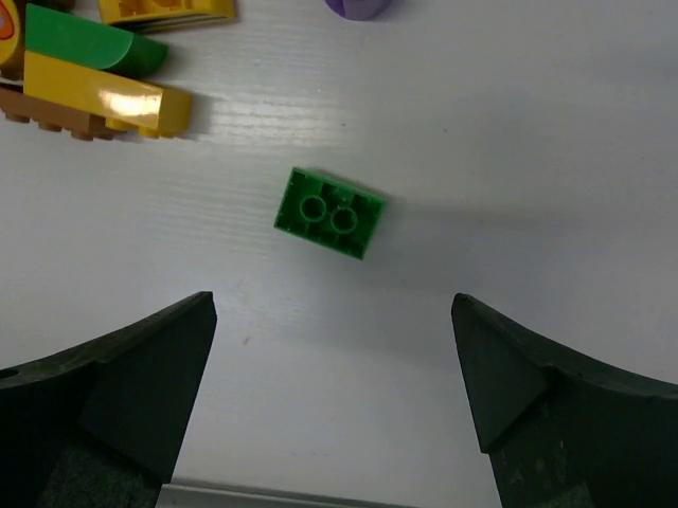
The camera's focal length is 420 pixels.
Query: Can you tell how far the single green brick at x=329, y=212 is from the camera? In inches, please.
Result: Depth: 8.1 in.
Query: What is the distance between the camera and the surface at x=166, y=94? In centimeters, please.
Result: Looks like 18.7 cm.
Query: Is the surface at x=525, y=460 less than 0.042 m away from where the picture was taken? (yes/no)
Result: No
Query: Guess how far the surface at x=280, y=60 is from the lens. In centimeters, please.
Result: The surface at x=280, y=60 sits about 20.5 cm away.
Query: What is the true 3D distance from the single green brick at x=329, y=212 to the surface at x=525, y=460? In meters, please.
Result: It comes to 0.142 m.
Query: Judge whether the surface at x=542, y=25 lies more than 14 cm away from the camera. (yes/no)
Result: Yes
